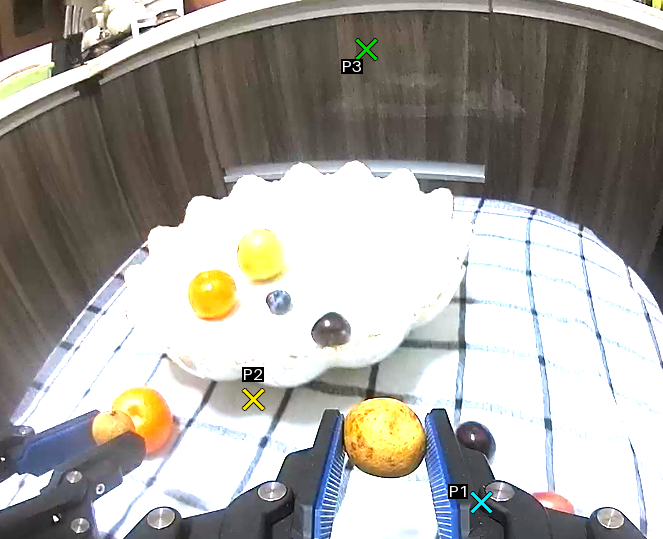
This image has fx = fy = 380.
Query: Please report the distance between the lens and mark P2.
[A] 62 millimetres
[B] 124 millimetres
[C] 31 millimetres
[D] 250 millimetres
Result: D
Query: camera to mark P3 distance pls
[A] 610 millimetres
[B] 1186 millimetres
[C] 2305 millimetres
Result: A
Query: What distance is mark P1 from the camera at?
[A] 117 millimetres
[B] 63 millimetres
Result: B
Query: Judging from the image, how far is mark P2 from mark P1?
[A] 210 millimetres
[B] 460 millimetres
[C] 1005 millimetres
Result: A
